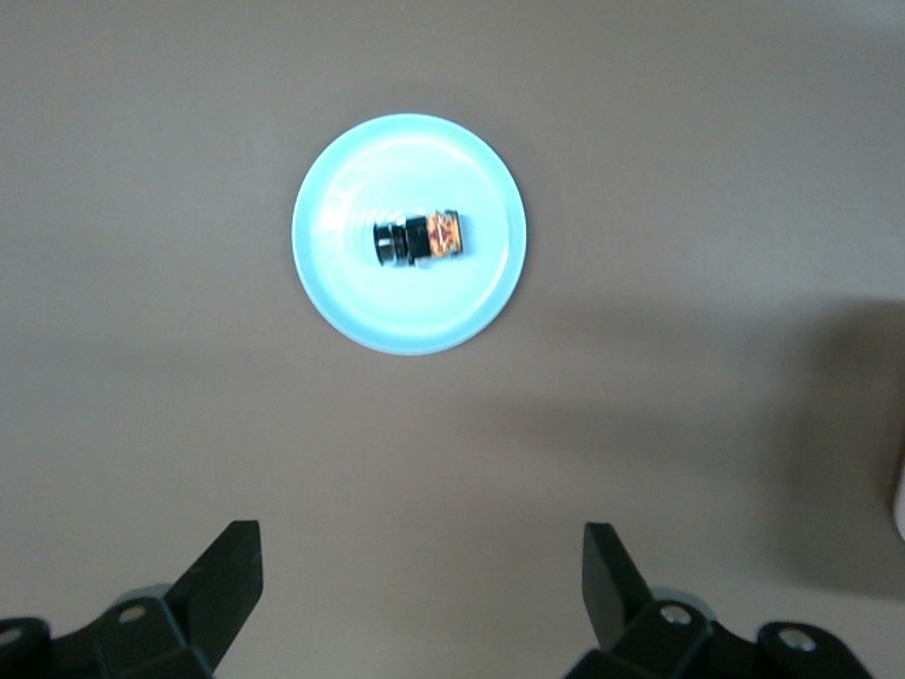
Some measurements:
1. What forward distance along the tool axis separates the fingertips from the light blue plate at pixel (393, 169)?
28.6 centimetres or so.
2. Would you say the light blue plate at pixel (393, 169) is left or right of the gripper?
Hmm, left.
